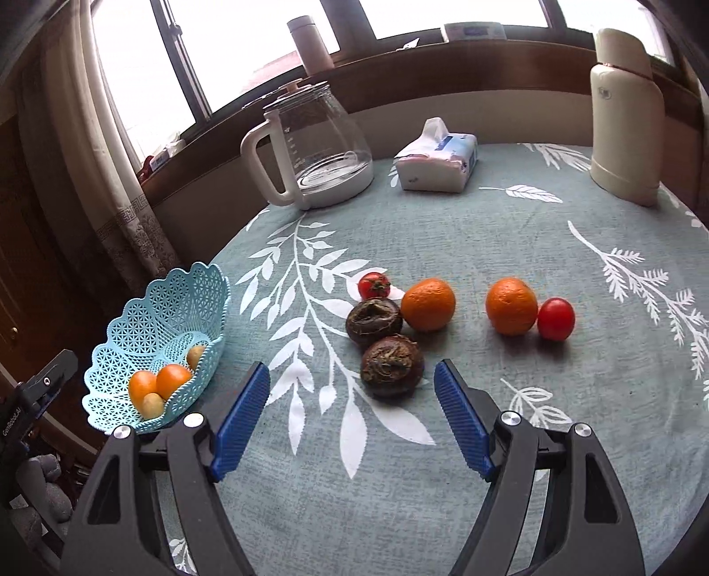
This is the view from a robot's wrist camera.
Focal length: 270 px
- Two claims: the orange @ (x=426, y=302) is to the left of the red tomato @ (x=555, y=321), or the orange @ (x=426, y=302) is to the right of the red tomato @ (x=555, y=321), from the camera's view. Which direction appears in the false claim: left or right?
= right
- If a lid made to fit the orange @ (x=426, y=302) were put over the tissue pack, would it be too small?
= yes
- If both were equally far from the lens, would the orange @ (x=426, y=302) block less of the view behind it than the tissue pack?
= yes
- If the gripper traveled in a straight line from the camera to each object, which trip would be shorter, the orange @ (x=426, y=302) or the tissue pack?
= the orange
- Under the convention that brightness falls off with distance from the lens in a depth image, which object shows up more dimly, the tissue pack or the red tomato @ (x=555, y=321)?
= the tissue pack
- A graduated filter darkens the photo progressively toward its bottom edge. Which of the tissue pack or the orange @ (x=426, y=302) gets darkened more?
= the orange
